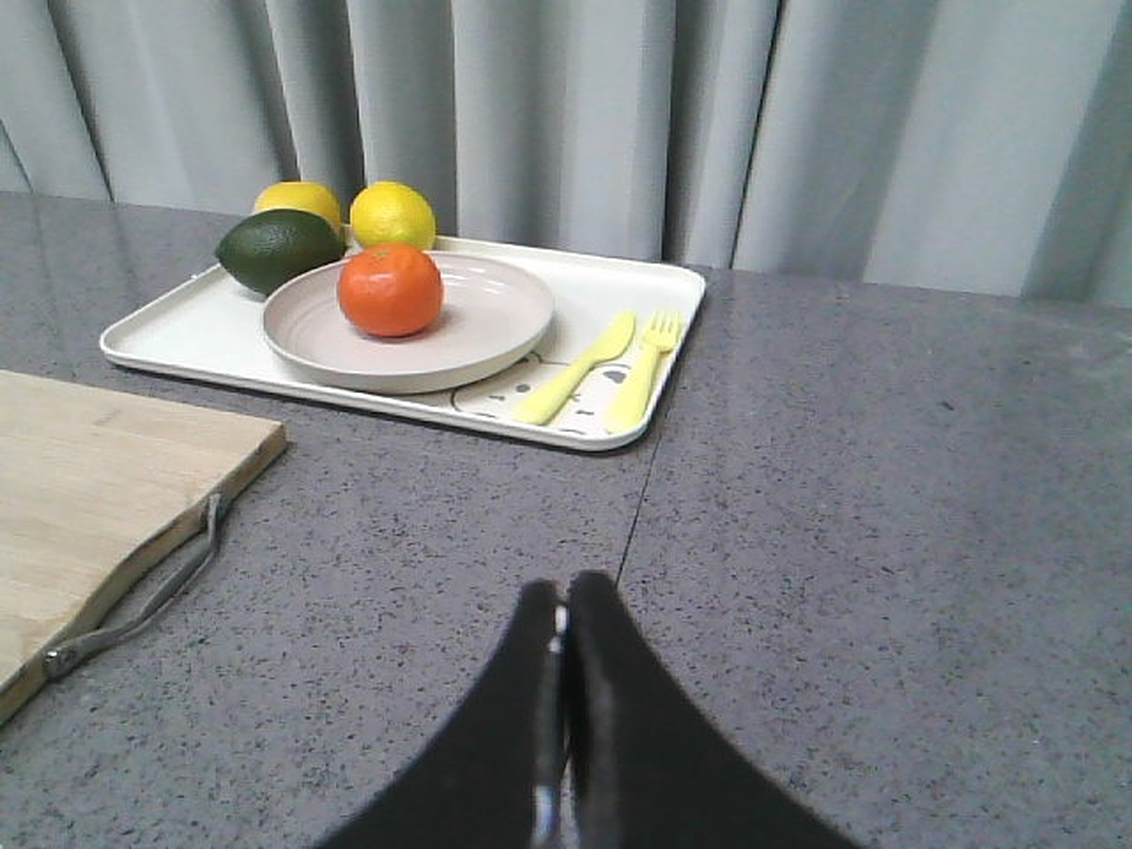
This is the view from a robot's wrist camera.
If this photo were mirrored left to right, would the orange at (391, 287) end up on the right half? yes
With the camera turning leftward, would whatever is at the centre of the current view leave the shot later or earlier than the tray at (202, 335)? earlier
